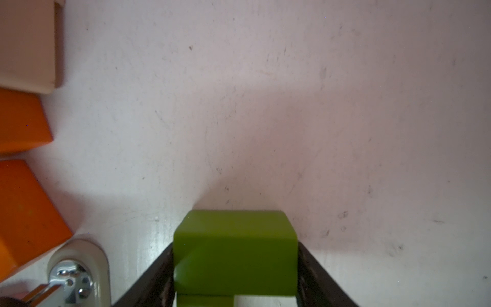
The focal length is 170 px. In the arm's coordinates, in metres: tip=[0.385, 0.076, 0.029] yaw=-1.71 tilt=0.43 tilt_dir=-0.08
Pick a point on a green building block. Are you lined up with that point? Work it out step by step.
Green building block: at (236, 250)
Going straight down, the gripper lands at: (239, 251)
Offset right in the image ~ -0.001 m
Offset up in the image ~ 0.009 m
Image right, in the arm's axes = (cos(yaw), sin(yaw)) = (cos(-1.71), sin(-1.71)) = (-0.139, -0.990)
Image up, in the arm's axes = (-sin(yaw), cos(yaw)) = (0.990, -0.139)
Move = offset right * image right + offset up * image up = -0.001 * (-0.139, -0.990) + 0.009 * (0.990, -0.139) = (0.009, 0.000) m
New position = tip + move = (0.385, 0.076) + (0.009, 0.000) = (0.394, 0.076) m
Length of the move = sqrt(0.009**2 + 0.000**2) = 0.009 m
Lined up (within 0.02 m)? 0.009 < 0.02, so yes
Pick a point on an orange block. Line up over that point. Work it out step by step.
Orange block: at (34, 229)
Going straight down, the gripper lands at: (239, 251)
Offset right in the image ~ -0.120 m
Offset up in the image ~ 0.008 m
Image right, in the arm's axes = (cos(yaw), sin(yaw)) = (cos(-1.71), sin(-1.71)) = (-0.139, -0.990)
Image up, in the arm's axes = (-sin(yaw), cos(yaw)) = (0.990, -0.139)
Move = offset right * image right + offset up * image up = -0.120 * (-0.139, -0.990) + 0.008 * (0.990, -0.139) = (0.025, 0.118) m
New position = tip + move = (0.385, 0.076) + (0.025, 0.118) = (0.410, 0.194) m
Length of the move = sqrt(0.025**2 + 0.118**2) = 0.121 m
Lined up before the move (within 0.02 m)? 0.121 >= 0.02, so no
